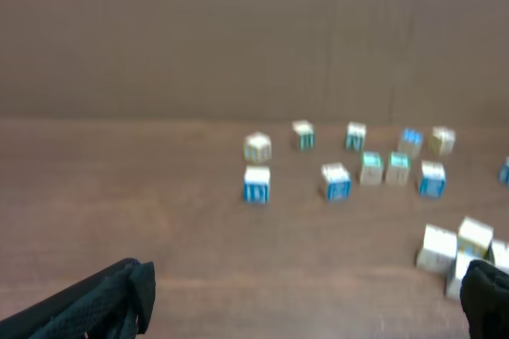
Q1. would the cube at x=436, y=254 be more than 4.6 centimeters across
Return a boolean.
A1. false

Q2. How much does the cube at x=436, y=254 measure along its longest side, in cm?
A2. 4.5 centimeters

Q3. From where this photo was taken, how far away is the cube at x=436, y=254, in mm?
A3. 302 millimeters

